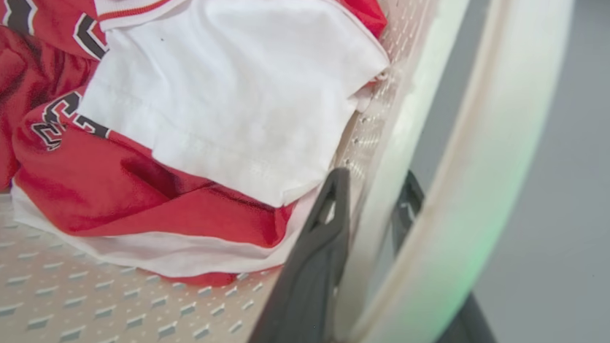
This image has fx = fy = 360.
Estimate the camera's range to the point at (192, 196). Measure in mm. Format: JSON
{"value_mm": 194}
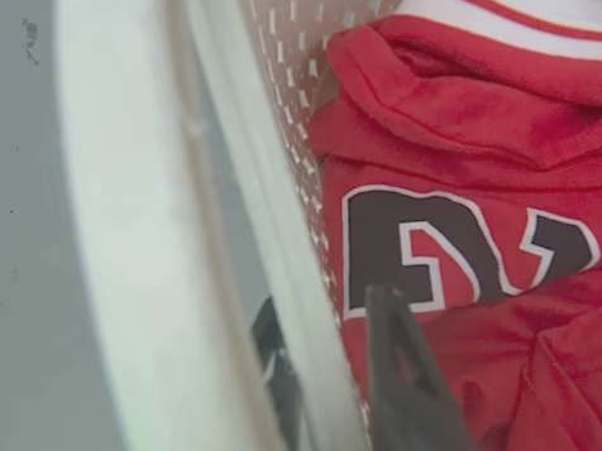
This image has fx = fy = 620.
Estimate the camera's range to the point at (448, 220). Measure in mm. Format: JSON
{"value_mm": 232}
